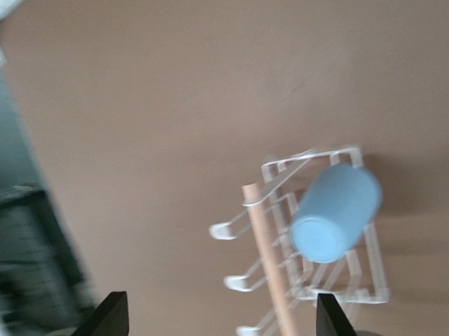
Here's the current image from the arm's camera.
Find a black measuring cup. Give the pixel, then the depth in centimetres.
No black measuring cup in view, so I can't say.
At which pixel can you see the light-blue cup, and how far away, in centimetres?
column 336, row 213, 28.7 centimetres
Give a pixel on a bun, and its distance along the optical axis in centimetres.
I can't tell, because I don't see any bun.
